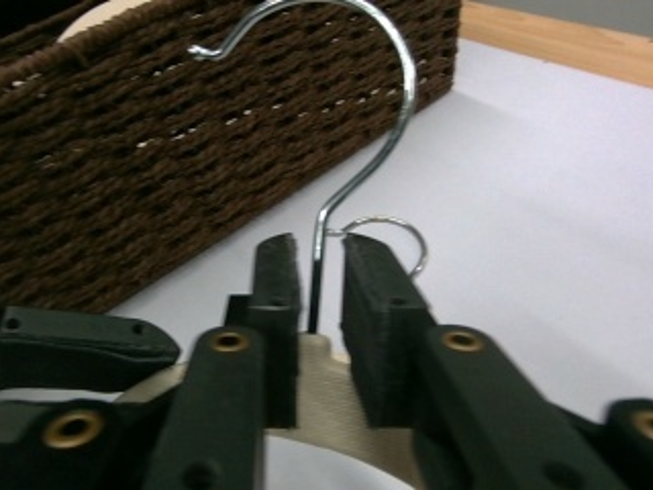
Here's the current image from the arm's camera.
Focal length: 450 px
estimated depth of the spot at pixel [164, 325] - 0.214 m
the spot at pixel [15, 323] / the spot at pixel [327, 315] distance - 0.142 m
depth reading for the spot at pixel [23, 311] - 0.079 m
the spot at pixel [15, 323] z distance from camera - 0.079 m
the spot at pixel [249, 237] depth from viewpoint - 0.246 m
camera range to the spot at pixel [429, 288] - 0.209 m
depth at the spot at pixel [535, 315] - 0.194 m
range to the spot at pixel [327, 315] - 0.207 m
